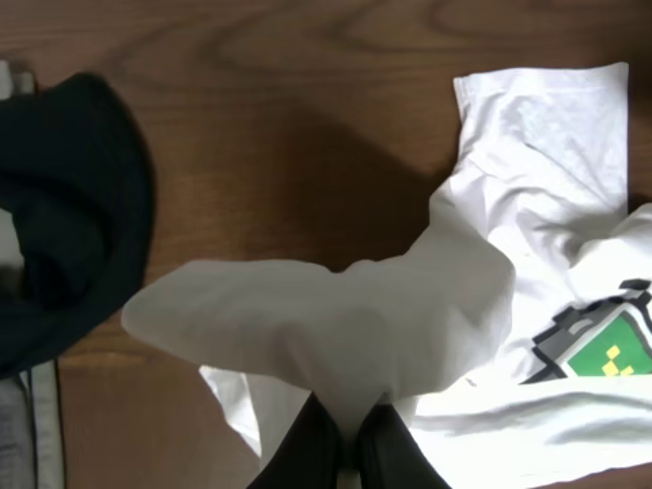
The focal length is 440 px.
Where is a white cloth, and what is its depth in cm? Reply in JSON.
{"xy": [534, 188], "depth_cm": 38.2}
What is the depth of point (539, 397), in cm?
34.8
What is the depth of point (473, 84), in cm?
39.6
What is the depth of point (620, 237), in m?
0.34
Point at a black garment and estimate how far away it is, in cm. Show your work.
Pixel: (45, 150)
Edge pixels: (31, 95), (31, 366)
Size in the image = 366 - 95 = 271 px
Actual size ~ 20.9 cm
Depth = focal length * actual size / size in the image = 440 * 20.9 / 271 = 33.9 cm
